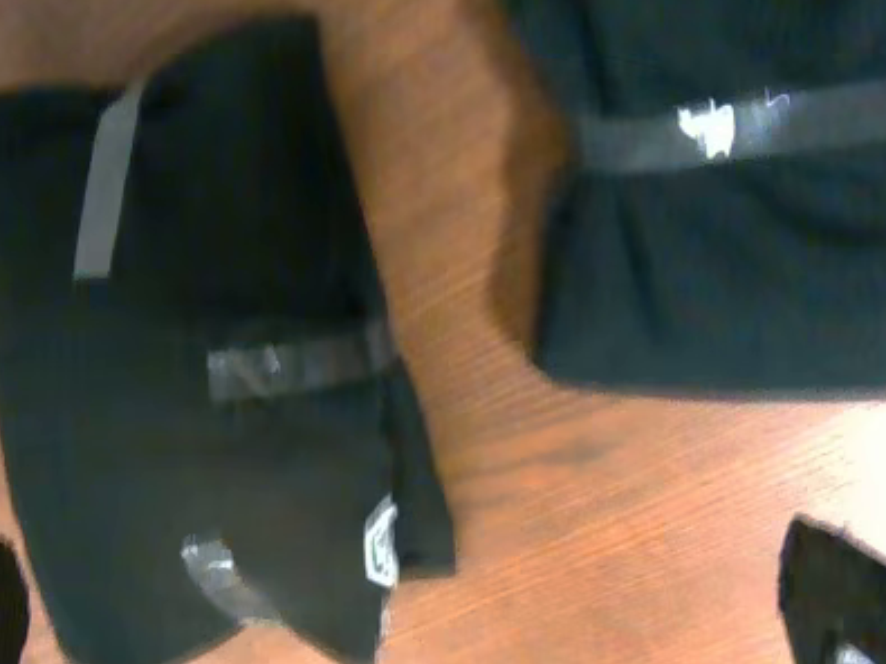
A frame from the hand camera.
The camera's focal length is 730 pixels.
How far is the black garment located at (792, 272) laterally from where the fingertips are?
Right: 10.0 centimetres
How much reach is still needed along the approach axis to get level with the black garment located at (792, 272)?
8.9 centimetres
